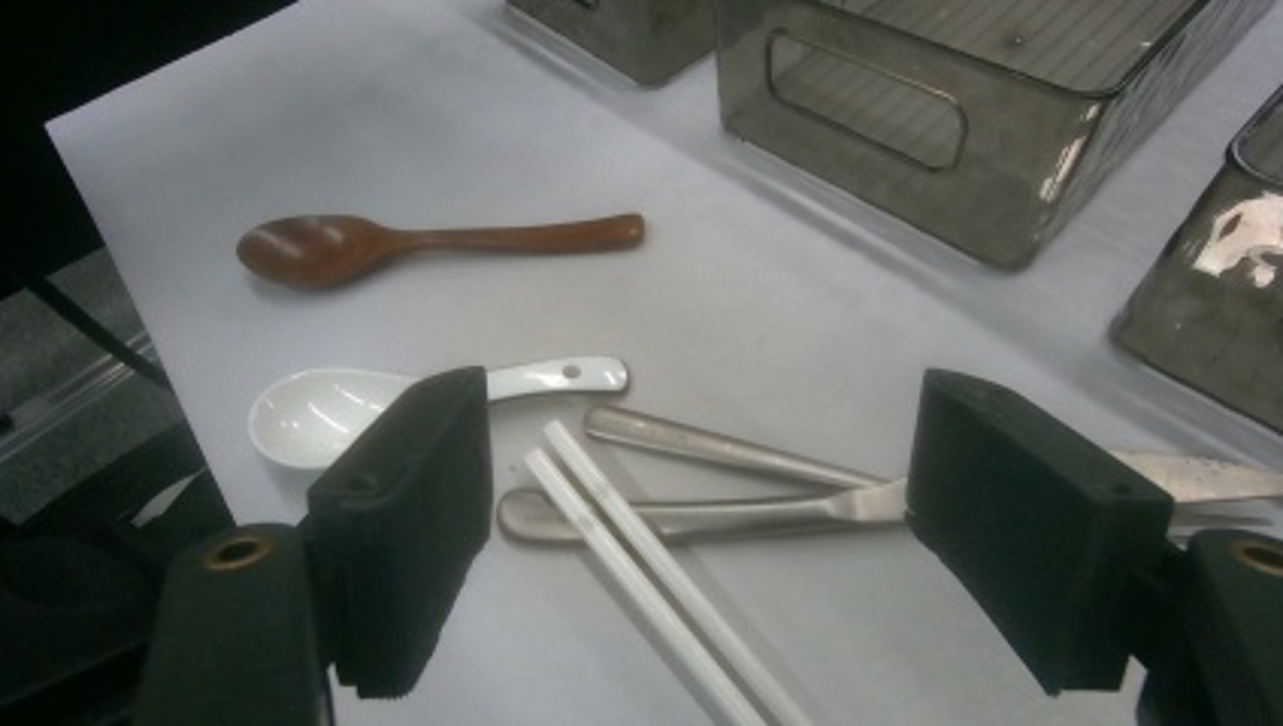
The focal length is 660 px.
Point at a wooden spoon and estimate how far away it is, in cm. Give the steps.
Pixel: (319, 249)
Opposite edges: (237, 251), (612, 251)
Apparent size = 612 - 237 = 375 px
Real size: about 16.7 cm
Distance = focal length * real size / apparent size = 660 * 16.7 / 375 = 29.4 cm
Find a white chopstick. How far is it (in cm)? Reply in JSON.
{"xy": [682, 591], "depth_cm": 19.4}
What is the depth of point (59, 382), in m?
1.17
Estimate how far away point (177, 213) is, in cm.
34.2
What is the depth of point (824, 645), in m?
0.18
